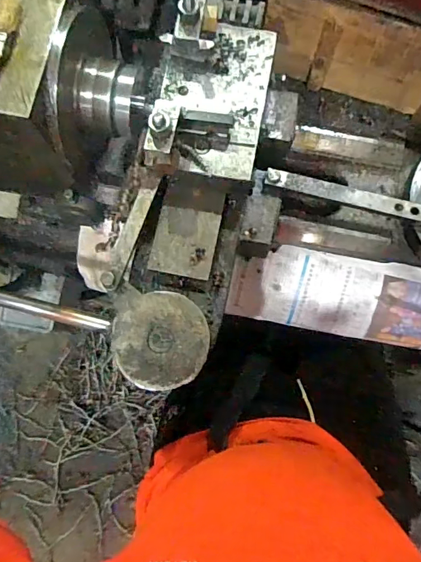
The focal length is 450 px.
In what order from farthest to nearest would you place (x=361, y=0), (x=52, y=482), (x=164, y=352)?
(x=52, y=482), (x=361, y=0), (x=164, y=352)

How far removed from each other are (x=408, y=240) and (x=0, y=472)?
1.25 metres

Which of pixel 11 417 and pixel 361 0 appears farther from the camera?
pixel 11 417

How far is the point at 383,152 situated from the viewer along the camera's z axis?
1.792 ft

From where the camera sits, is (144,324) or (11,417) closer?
(144,324)

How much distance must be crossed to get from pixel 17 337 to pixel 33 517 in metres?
0.50

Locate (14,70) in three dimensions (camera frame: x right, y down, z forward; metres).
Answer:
(-0.166, -0.178, 0.381)

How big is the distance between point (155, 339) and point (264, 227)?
17.7 cm

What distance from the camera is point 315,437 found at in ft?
1.84

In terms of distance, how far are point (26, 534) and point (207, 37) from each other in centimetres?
128.8

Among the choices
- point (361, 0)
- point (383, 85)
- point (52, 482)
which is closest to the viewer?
point (361, 0)

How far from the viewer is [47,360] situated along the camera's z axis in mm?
1310

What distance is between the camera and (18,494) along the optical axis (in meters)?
1.24

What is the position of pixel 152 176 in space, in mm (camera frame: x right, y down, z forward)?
(-63, -113, 486)

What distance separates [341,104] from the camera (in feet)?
2.27

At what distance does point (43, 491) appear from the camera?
125.4 cm

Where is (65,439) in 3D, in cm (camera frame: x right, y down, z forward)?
(-41.5, 45.3, 128.2)

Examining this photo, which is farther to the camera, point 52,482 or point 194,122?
point 52,482

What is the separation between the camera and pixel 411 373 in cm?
134.6

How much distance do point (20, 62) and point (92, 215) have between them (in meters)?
0.20

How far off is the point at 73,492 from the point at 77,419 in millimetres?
198

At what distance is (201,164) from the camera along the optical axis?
18.32 inches

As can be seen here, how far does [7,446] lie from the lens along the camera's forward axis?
1.28 metres
